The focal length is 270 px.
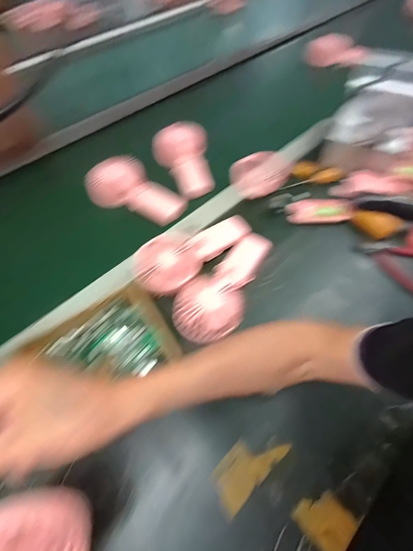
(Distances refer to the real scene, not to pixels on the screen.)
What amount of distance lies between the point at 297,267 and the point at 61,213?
0.620 m

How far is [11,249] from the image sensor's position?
625mm

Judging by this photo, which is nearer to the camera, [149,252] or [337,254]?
[149,252]

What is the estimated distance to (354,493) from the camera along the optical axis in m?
0.295

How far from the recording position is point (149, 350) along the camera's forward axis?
33.8 centimetres

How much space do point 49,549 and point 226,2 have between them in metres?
1.438

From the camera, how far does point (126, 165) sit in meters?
0.492

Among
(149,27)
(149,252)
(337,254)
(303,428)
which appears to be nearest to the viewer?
(303,428)

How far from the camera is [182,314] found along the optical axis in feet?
1.158

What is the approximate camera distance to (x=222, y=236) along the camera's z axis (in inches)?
16.84

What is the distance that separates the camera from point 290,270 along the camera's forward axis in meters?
0.472

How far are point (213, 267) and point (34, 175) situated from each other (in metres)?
0.567

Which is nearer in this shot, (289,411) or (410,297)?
(289,411)

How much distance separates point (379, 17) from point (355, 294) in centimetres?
127.6

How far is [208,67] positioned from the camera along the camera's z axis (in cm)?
81.5

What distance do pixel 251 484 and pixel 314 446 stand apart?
0.091m

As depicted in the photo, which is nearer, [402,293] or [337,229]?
[402,293]

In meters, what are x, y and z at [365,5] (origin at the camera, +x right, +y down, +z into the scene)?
(0.626, -1.061, 1.048)

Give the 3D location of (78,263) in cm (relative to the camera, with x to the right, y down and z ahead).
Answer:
(-34.9, -3.2, 72.7)

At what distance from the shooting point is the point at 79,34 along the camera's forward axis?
2.886 ft

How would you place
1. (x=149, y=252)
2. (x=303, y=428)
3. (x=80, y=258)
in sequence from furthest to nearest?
(x=80, y=258)
(x=149, y=252)
(x=303, y=428)

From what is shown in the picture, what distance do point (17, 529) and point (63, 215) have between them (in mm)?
684

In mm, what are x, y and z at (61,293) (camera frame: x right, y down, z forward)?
(-370, 46, 681)
